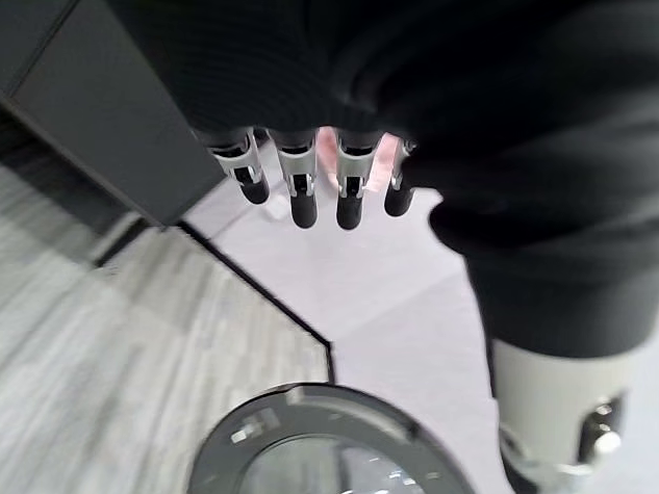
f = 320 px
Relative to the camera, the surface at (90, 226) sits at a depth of 875 millimeters.
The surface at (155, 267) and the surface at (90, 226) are 191 millimeters apart.
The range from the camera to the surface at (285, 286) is 1352 millimeters.
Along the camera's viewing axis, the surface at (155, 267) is 969 millimeters out.
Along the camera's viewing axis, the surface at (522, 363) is 73 millimeters out.
